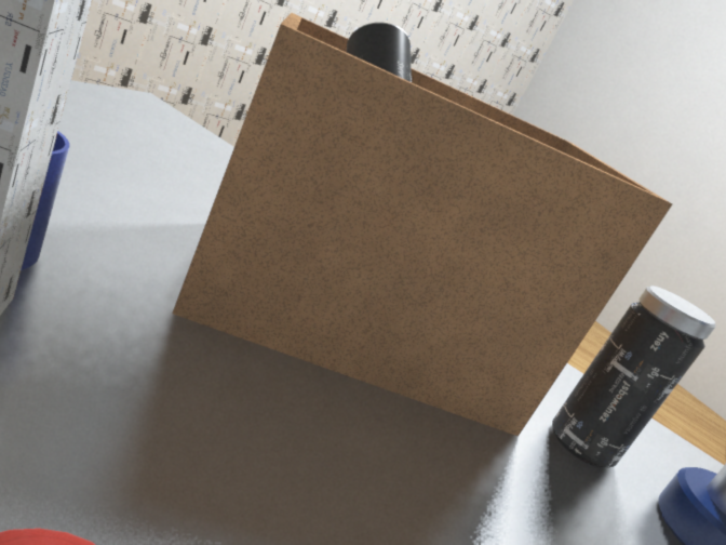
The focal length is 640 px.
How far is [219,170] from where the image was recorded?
2.701 ft

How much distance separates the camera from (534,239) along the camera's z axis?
18.54 inches

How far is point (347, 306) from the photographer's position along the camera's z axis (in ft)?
1.584

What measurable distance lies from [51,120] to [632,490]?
1.693 feet

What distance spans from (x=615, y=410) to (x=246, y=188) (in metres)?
0.342

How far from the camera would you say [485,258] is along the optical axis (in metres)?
0.475

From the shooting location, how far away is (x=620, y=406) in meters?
0.527

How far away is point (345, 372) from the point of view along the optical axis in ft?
1.661

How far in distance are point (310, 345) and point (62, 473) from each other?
218mm

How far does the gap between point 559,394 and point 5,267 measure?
20.32 inches

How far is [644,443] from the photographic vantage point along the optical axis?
642 mm

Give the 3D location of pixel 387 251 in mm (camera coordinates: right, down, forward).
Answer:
(17, -15, 467)

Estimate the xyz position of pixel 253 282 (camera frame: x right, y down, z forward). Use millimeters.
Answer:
(-80, 7, 470)

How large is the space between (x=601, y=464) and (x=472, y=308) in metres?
0.185

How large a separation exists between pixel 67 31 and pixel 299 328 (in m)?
0.256

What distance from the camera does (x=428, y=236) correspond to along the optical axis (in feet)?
1.523

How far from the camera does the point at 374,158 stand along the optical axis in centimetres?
43.9

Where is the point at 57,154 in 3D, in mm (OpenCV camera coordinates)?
(-200, -77, 415)
